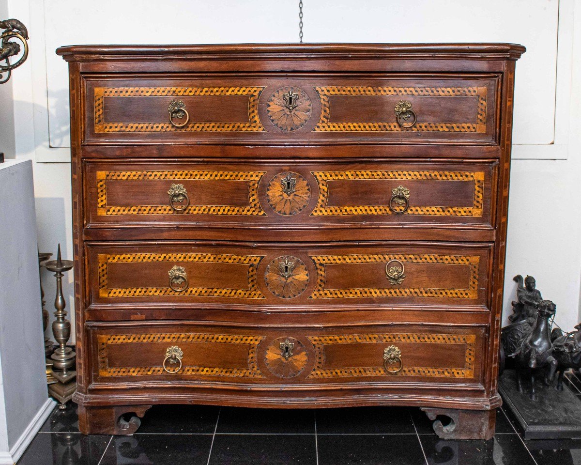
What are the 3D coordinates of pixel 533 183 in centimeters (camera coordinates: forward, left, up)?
(310, -123, 25)

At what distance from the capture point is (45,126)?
3.03 meters

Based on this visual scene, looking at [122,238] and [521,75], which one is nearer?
[122,238]

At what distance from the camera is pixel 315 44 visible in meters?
2.19

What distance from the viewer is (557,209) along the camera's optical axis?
3.12 metres

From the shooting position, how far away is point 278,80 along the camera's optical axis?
7.40 feet

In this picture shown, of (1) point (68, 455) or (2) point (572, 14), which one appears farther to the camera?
(2) point (572, 14)

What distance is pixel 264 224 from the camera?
2.35 meters

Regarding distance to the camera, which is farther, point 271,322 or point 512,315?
point 512,315

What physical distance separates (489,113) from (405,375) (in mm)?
1084

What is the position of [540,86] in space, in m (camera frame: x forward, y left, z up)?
(3.01, -1.23, 0.72)

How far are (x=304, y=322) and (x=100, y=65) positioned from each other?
1245mm

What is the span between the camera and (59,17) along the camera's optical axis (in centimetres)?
294

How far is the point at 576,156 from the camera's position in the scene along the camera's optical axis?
121 inches

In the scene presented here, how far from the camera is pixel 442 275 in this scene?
7.92 feet

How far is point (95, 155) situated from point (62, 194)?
907 millimetres

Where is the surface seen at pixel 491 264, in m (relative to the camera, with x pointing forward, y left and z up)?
(2.39, -0.78, -0.13)

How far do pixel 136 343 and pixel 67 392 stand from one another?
63cm

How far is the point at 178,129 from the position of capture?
7.56 feet

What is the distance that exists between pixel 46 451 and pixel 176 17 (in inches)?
80.1

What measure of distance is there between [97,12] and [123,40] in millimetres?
180
